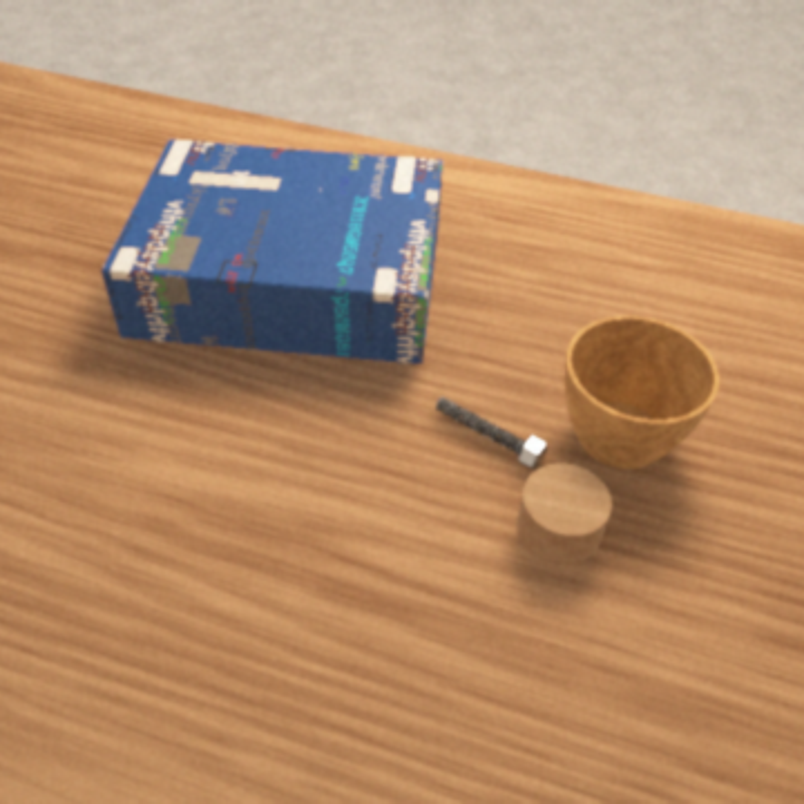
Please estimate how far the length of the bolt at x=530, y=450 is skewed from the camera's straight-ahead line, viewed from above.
Roughly 56 degrees.
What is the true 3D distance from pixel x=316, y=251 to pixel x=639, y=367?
Roughly 6.6 inches.
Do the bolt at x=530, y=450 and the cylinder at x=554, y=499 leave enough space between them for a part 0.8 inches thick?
No.
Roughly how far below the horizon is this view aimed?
Roughly 48 degrees.
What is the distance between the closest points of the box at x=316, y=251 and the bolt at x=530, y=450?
Roughly 1.2 inches.
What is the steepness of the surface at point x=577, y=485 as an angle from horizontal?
Roughly 0 degrees.
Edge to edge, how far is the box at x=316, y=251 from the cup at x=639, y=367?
Roughly 2.8 inches.
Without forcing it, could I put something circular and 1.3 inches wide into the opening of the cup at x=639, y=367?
Yes.
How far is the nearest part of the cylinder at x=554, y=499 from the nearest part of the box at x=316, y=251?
Roughly 3.8 inches.
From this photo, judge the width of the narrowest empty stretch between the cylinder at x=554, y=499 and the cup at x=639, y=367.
Roughly 0.6 inches.
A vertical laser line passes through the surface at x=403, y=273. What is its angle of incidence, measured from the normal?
Roughly 0 degrees.
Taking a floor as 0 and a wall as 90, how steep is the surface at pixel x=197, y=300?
Roughly 90 degrees.
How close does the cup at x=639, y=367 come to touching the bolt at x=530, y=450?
Roughly 0.6 inches.
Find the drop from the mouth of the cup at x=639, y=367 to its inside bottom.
Roughly 1.8 inches.
